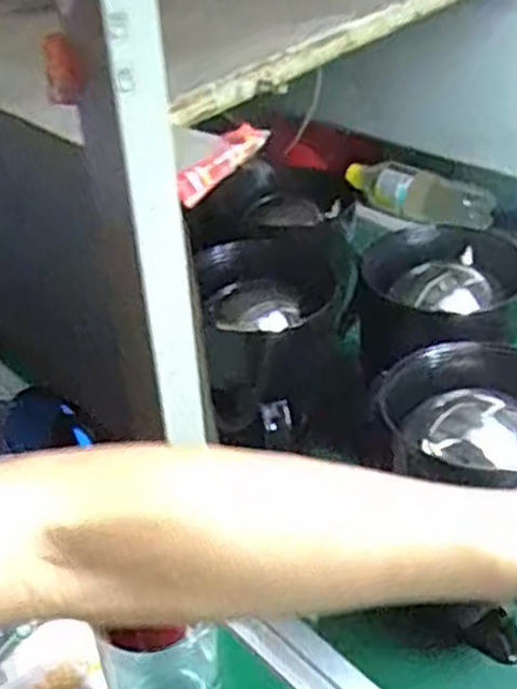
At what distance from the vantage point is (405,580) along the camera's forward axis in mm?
339

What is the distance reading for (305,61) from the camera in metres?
0.631

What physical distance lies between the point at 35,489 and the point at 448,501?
17.9 centimetres

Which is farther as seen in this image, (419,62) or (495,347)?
(419,62)

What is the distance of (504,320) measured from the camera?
2.018 feet

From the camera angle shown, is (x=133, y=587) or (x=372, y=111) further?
(x=372, y=111)

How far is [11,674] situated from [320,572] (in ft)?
0.945

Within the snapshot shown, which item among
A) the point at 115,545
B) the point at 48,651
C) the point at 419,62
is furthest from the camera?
the point at 419,62

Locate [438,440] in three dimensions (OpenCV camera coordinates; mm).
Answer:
(115, 62, 532)

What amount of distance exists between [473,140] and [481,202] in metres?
0.087

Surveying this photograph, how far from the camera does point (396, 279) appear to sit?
0.688 meters

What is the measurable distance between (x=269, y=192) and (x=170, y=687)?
1.572 feet

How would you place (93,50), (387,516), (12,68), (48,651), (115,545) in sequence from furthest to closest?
(12,68), (48,651), (93,50), (387,516), (115,545)

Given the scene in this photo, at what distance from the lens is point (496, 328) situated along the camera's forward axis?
0.611 m

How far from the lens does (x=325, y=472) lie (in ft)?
1.140

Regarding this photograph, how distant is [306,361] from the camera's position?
652 mm

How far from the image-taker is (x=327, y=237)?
729 millimetres

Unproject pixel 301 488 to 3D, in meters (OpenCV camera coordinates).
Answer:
(0.018, 0.058, 0.332)

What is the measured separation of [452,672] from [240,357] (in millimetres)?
275

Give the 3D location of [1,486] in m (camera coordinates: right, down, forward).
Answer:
(-0.092, 0.051, 0.289)

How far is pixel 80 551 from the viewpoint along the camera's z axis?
0.293 meters

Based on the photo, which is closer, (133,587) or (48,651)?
(133,587)

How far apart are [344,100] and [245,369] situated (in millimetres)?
580
